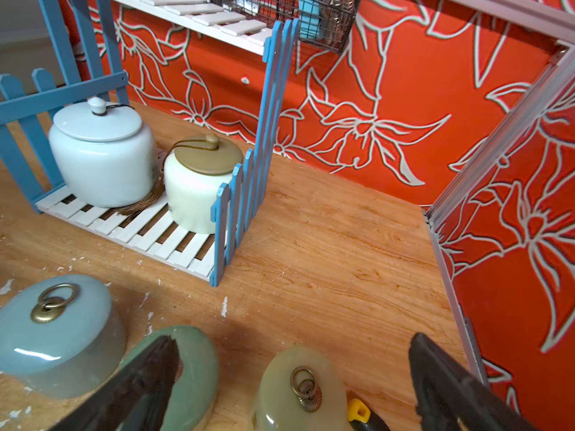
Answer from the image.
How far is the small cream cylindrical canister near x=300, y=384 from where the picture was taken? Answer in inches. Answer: It's 8.6 in away.
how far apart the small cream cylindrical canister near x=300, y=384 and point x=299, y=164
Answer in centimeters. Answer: ~49.6 cm
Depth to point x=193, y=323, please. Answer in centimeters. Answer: Maybe 31.8 cm.
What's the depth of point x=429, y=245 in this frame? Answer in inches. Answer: Point x=429, y=245 sits about 21.4 in away.
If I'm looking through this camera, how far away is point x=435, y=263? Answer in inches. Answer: Roughly 20.0 in.
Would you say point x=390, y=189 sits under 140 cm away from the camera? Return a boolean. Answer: true
